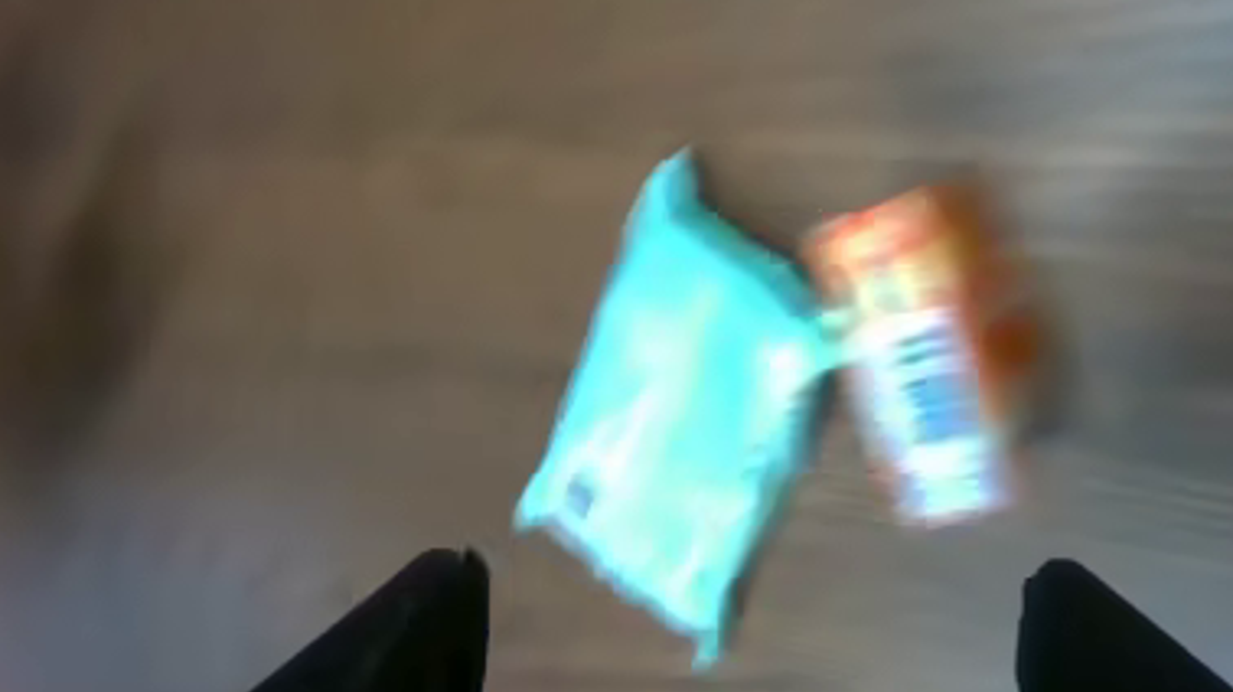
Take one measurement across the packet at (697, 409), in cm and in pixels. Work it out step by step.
True size ≈ 6.8 cm
Edge pixels: (583, 365), (805, 451)
Apparent size = sqrt((805 - 583)^2 + (451 - 365)^2) = 238 px
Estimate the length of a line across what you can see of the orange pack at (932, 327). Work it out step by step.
True size ≈ 7.2 cm
Edge pixels: (892, 200), (990, 511)
Apparent size = sqrt((990 - 892)^2 + (511 - 200)^2) = 326 px
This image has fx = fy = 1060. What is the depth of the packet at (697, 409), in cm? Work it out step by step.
Distance = focal length * true size / apparent size = 1060 * 6.8 / 238 = 30.3 cm
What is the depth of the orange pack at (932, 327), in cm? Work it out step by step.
Distance = focal length * true size / apparent size = 1060 * 7.2 / 326 = 23.4 cm
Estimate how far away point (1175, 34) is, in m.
0.25
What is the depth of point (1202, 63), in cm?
25.2
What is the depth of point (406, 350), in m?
0.37
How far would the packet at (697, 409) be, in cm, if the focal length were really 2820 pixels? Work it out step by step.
Distance = focal length * true size / apparent size = 2820 * 6.8 / 238 = 80.6 cm
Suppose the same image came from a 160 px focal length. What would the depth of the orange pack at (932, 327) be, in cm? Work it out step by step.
Distance = focal length * true size / apparent size = 160 * 7.2 / 326 = 3.5 cm
